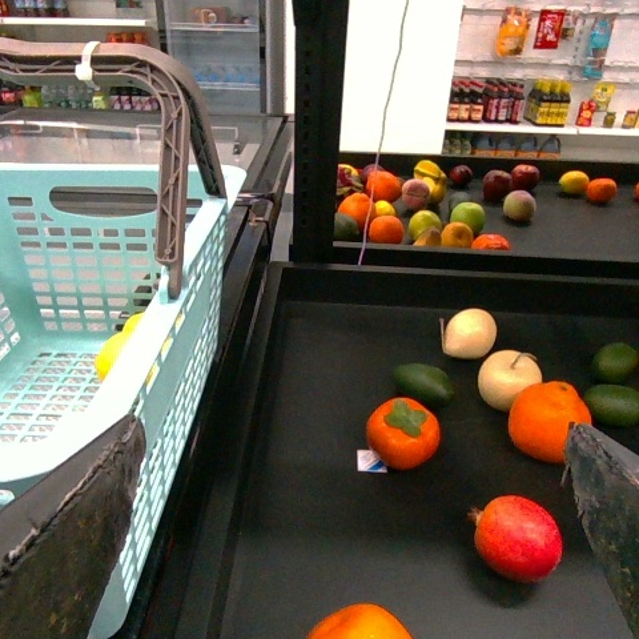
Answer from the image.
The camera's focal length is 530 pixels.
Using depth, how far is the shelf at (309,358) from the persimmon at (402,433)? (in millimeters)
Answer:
252 millimeters
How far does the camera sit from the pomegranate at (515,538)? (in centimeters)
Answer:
48.9 centimeters
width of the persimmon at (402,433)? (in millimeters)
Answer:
81 millimeters
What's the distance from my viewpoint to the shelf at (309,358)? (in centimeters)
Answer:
83.2 centimeters
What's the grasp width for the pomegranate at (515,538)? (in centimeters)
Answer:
7.5 centimeters
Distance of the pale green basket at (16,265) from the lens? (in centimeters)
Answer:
52.5 centimeters
